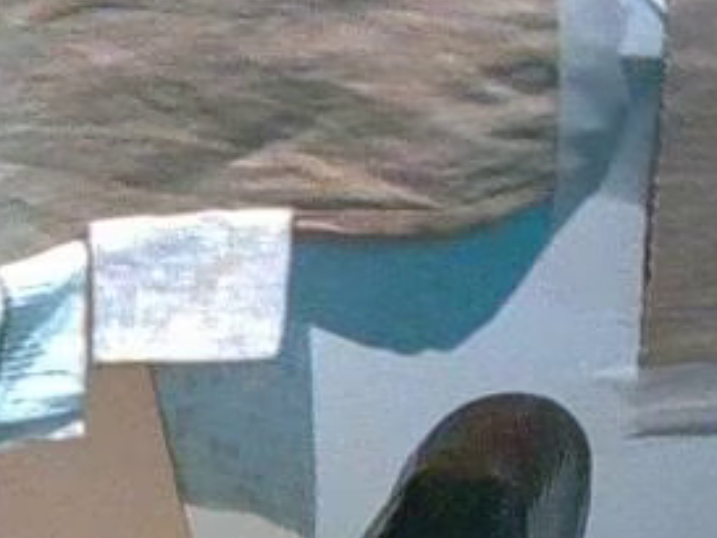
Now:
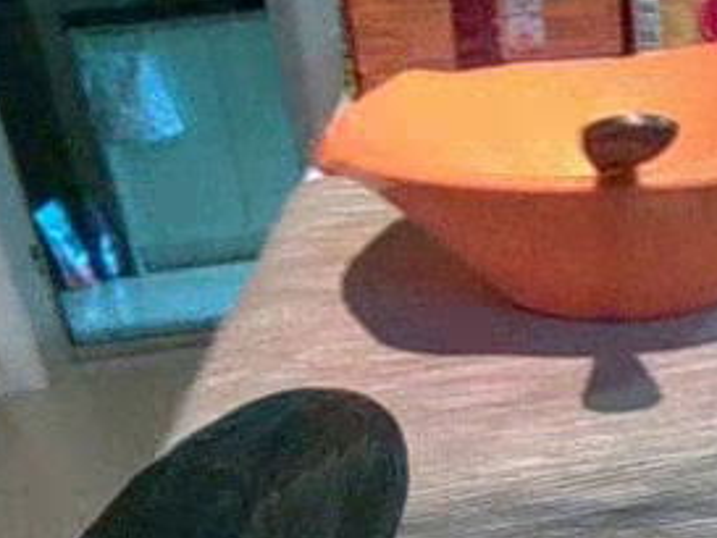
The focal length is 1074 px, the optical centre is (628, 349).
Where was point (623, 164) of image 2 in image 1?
out of view
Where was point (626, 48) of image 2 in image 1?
out of view
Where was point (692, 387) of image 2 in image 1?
out of view
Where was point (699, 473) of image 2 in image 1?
out of view
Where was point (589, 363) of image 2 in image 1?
out of view
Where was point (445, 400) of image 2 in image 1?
out of view
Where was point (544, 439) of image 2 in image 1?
out of view
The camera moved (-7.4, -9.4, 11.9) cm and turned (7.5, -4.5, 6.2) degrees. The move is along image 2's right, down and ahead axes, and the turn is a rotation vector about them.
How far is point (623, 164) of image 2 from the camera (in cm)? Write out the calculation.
Match in image 1: out of view, so can't triangulate
Estimated depth: about 23.3 cm
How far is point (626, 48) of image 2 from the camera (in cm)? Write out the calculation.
Match in image 1: out of view, so can't triangulate
Estimated depth: about 61.2 cm
